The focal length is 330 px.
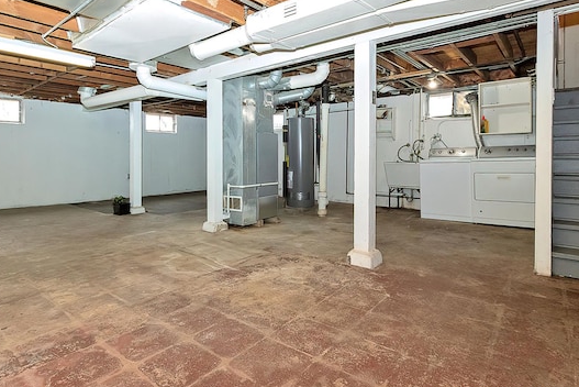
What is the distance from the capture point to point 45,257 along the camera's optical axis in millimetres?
3300

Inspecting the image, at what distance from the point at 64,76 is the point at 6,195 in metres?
3.45

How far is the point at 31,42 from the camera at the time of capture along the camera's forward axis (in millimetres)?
3255

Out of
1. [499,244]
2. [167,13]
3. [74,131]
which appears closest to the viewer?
[167,13]

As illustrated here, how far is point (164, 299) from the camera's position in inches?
93.8

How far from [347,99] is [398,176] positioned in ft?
7.33

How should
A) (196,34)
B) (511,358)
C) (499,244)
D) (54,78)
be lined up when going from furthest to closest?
(54,78) → (499,244) → (196,34) → (511,358)

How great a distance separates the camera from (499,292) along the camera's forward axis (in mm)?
2639

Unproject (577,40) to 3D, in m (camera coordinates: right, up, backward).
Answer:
(3.41, 1.84, -4.15)

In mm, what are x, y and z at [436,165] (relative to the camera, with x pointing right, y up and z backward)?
(2358, 462, -5543)

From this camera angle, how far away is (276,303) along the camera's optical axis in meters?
2.36

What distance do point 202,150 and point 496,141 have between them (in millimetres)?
7458

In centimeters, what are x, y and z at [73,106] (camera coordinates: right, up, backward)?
(-503, 203, -725)

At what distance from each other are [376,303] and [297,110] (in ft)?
18.7

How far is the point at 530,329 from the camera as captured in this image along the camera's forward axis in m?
2.09

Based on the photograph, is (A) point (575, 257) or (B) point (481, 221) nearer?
(A) point (575, 257)

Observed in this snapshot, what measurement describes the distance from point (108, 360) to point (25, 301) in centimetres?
117

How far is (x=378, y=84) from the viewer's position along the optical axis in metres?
5.79

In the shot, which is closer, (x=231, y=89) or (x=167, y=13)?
(x=167, y=13)

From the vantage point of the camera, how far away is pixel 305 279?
9.28ft

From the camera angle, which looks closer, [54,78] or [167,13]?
[167,13]

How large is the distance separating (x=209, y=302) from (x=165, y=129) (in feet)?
25.6

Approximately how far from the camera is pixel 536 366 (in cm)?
173
